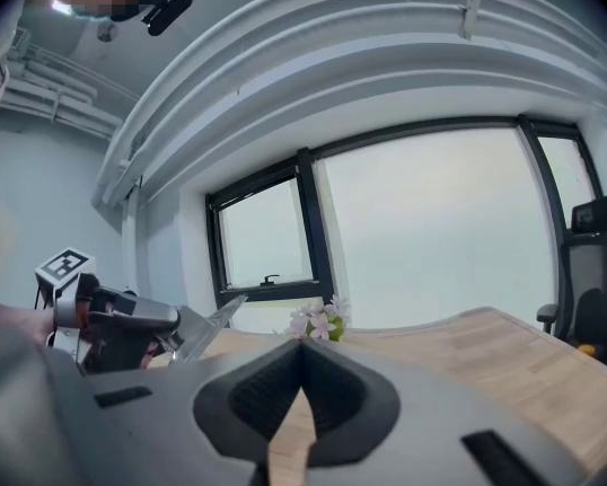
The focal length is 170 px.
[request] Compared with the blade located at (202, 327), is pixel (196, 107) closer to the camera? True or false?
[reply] False.
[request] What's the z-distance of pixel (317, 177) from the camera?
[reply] Maybe 108 cm.
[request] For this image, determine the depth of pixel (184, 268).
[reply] About 105 cm.
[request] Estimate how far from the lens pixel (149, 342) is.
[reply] It's roughly 14 cm from the lens.
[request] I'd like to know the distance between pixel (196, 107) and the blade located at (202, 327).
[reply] My estimate is 113 cm.
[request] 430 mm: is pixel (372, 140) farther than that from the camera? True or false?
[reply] True.
